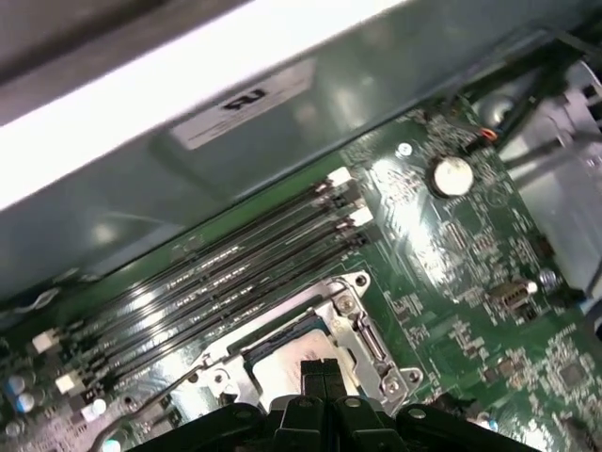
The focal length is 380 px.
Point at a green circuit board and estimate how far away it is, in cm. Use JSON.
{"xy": [531, 371], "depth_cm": 19.3}
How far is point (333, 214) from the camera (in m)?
0.181
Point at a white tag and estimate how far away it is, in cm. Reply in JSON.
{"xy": [212, 122], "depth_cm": 7.4}
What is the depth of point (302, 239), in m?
0.182
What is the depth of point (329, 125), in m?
0.135
